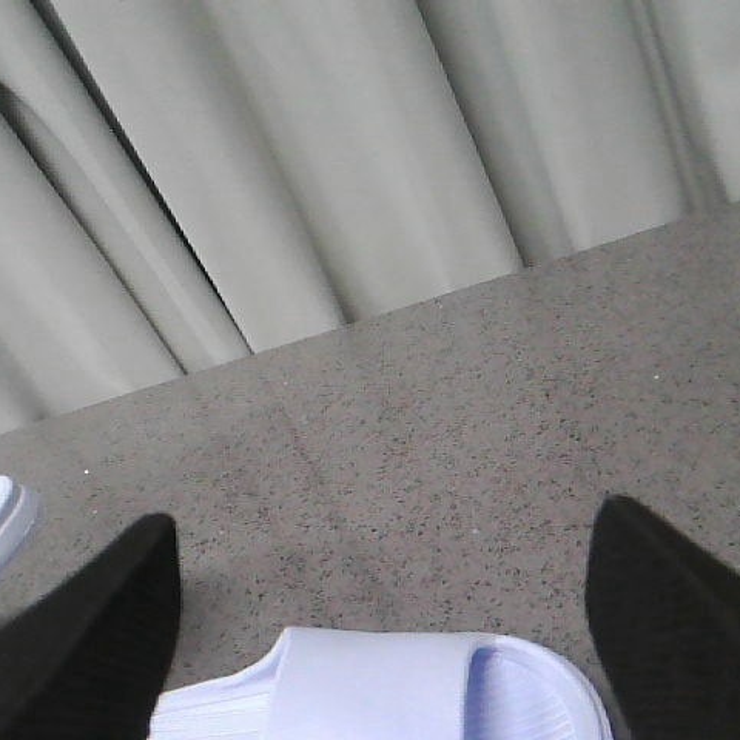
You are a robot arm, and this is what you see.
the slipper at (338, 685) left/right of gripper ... left
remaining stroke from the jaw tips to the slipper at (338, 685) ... 5.1 inches
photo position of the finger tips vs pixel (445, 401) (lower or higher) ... lower
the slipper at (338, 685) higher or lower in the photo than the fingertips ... lower
